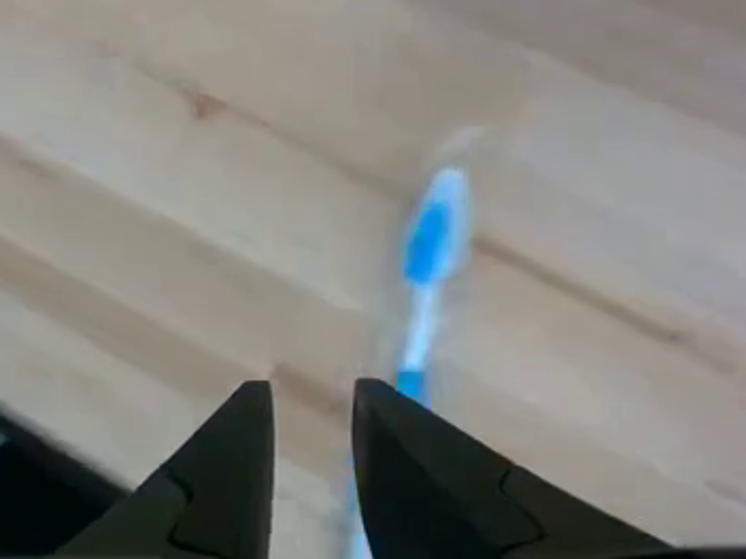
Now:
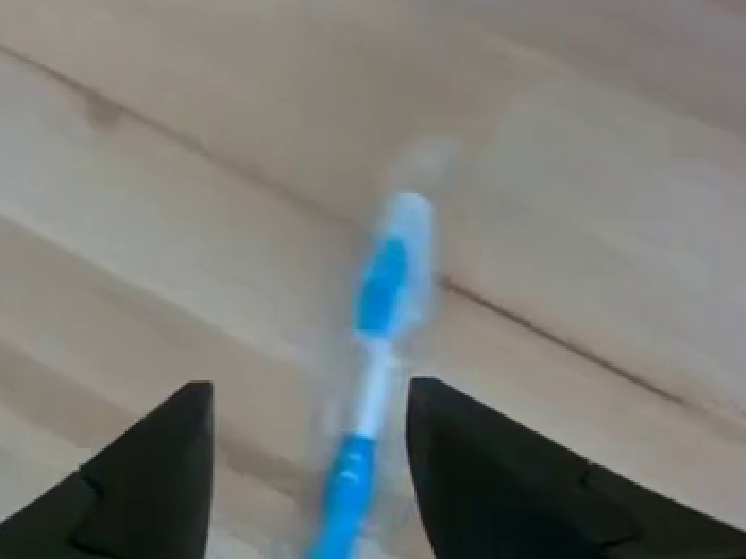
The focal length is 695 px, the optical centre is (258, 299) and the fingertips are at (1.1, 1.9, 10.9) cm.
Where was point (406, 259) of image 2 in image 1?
[447, 221]
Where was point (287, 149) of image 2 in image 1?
[351, 135]
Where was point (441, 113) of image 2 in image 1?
[475, 107]
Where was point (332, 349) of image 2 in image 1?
[385, 295]
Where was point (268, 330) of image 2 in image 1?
[332, 282]
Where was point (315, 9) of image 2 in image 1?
[371, 25]
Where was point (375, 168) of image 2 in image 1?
[421, 149]
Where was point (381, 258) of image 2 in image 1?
[426, 220]
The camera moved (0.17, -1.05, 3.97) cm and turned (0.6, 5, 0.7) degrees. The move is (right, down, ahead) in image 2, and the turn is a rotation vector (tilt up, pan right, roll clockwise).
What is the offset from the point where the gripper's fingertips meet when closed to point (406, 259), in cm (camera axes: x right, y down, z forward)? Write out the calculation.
Same point in image 1: (447, 221)
Lens distortion: small
With the camera's turn undone = (447, 221) rotated by (-0.6, -5, -0.7) degrees = (382, 228)
Shift in y = 228 - 259 = -31 px
Pixels from centre = 228 - 299 = -71 px
Depth = (focal length × move down - pixels from centre × move ahead) / shift = (695 × (-1.05) - (-71) × 3.97) / (-31) = (-729.75 - (-281.87)) / (-31) = -447.88 / (-31) = 14.4 cm
Right of the camera = (x - centre x) × depth / focal length = (406 - 258) × 14.4 / 695 = 3.1 cm
Down from the camera = (y - centre y) × depth / focal length = (259 - 299) × 14.4 / 695 = -0.8 cm
From the fingertips = (right, down, depth) - fingertips = (3.1, -0.8, 14.4) - (1.1, 1.9, 10.9) = (2.0, -2.7, 3.5) cm
Is that point where the fingertips would close? no
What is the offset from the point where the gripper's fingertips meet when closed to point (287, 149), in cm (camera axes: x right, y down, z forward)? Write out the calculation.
Same point in image 1: (351, 135)
Lens distortion: small
With the camera's turn undone = (351, 135) rotated by (-0.6, -5, -0.7) degrees = (288, 143)
Shift in y = 143 - 149 = -6 px, too small to triangulate
Depth by eye ≈ 15.0 cm
Right of the camera = (x - centre x) × depth / focal length = (287 - 258) × 15.0 / 695 = 0.6 cm
Down from the camera = (y - centre y) × depth / focal length = (149 - 299) × 15.0 / 695 = -3.2 cm
From the fingertips = (right, down, depth) - fingertips = (0.6, -3.2, 15.0) - (1.1, 1.9, 10.9) = (-0.5, -5.1, 4.1) cm
Is that point where the fingertips would close? no
